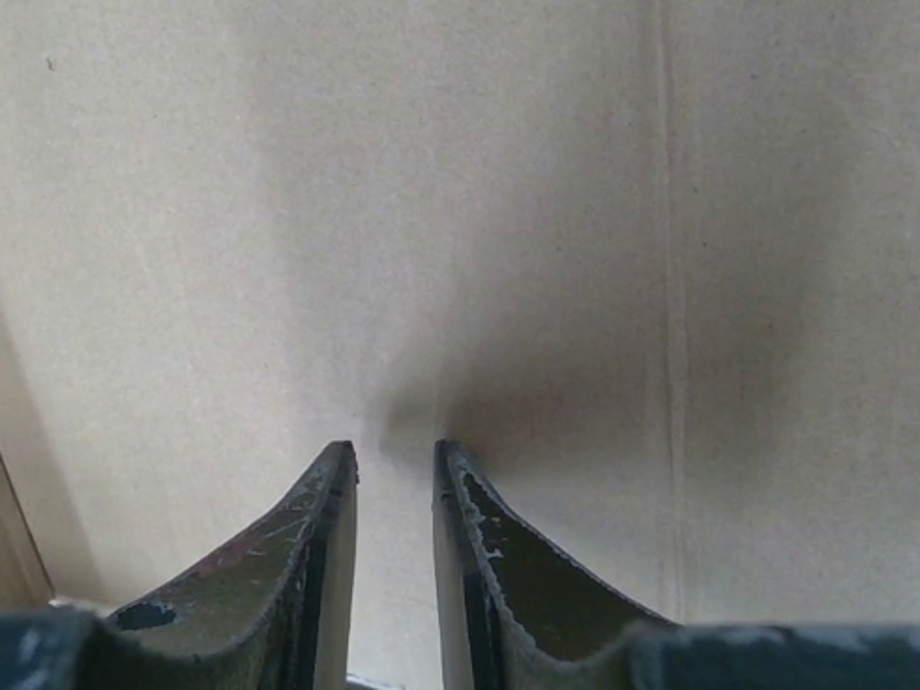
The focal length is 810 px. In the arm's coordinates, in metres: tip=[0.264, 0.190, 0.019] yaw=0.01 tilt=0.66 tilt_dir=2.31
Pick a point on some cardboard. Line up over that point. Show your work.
Cardboard: pixel (677, 192)
Going straight down, the gripper lands at: (403, 450)
Offset right in the picture ~ 0.044 m
Offset up in the picture ~ 0.053 m
Picture right, in the arm's axes = (cos(yaw), sin(yaw)) = (cos(0.01), sin(0.01)) = (1.000, 0.010)
Picture up, in the arm's axes = (-sin(yaw), cos(yaw)) = (-0.010, 1.000)
Move = offset right * picture right + offset up * picture up = 0.044 * (1.000, 0.010) + 0.053 * (-0.010, 1.000) = (0.043, 0.053) m
Goal = tip + move = (0.264, 0.190) + (0.043, 0.053) = (0.307, 0.243) m
Length of the move = sqrt(0.043**2 + 0.053**2) = 0.068 m
Lined up before moving (within 0.02 m)? 0.068 >= 0.02, so no
